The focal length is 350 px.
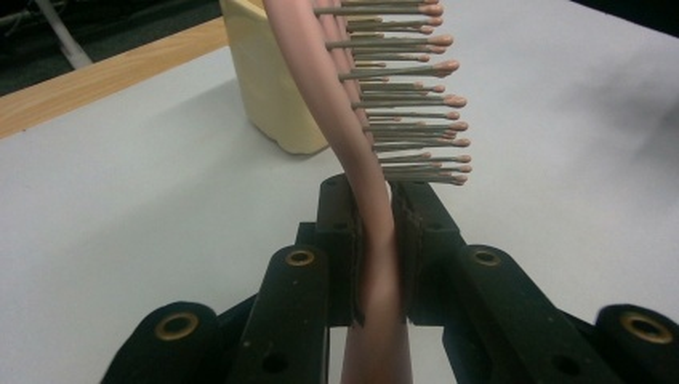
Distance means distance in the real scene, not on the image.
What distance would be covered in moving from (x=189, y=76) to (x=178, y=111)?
0.053 meters

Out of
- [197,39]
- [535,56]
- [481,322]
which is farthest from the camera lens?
[197,39]

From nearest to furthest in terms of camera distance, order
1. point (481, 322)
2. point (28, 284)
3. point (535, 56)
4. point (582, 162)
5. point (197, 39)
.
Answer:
point (481, 322) → point (28, 284) → point (582, 162) → point (535, 56) → point (197, 39)

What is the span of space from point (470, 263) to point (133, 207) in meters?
0.244

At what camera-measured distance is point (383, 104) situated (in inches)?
3.34

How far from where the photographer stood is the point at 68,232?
230 millimetres

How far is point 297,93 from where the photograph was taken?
0.222 metres

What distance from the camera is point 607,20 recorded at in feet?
1.421

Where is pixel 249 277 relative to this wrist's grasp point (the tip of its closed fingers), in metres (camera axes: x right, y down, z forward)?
(-0.066, 0.045, 0.102)

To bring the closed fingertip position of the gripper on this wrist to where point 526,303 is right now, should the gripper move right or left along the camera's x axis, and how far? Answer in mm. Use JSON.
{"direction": "right", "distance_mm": 22}

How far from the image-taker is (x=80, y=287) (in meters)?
0.208

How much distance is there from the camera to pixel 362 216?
0.086 metres

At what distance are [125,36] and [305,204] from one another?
168.5 cm

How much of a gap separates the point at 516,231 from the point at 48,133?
375 millimetres

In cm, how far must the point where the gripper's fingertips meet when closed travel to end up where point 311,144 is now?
15.8

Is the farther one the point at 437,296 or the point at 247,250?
the point at 247,250

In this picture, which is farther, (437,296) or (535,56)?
(535,56)

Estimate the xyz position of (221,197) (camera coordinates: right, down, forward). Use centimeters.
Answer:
(-8.5, 0.4, 25.1)

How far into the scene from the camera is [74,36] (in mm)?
1474

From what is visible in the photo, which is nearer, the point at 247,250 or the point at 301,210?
the point at 247,250

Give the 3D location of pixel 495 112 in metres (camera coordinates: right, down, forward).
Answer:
(0.143, -0.073, 0.318)

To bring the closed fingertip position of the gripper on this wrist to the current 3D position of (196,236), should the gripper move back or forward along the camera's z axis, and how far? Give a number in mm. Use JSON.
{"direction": "forward", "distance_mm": 118}

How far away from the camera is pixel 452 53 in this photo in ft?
1.233

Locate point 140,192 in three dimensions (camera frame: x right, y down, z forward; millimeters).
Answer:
(-145, 0, 251)

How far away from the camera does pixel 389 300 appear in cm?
8.4

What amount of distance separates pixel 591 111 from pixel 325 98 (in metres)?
0.355

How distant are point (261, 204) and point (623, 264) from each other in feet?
0.815
